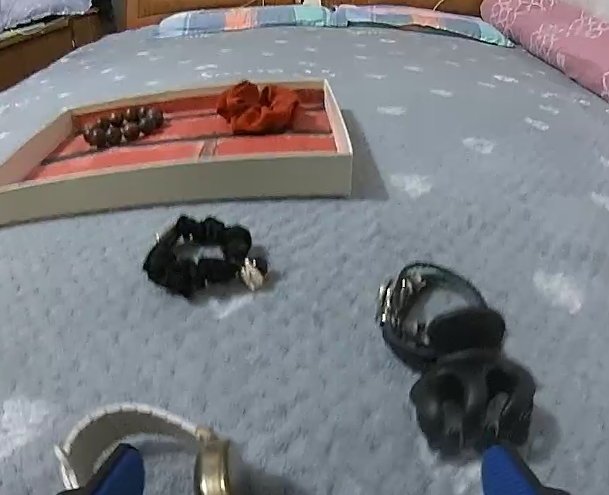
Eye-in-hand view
Operator: i need the depth for the point at (x=129, y=343)
Robot: 0.201 metres or so.
Operator: Is the point at (x=360, y=286) located more distant from the camera compared to the point at (x=328, y=393)? Yes or no?
Robot: Yes.
Operator: Please compare the point at (x=52, y=424) and the point at (x=89, y=3) and say which is nearer to the camera.
Robot: The point at (x=52, y=424), I think.
Operator: Camera-wise, the point at (x=243, y=286) or the point at (x=521, y=360), which is closer?
Robot: I'd say the point at (x=521, y=360).
Operator: I want to know how far the point at (x=129, y=343) is from the point at (x=89, y=3).
Robot: I'd say 1.951 metres.
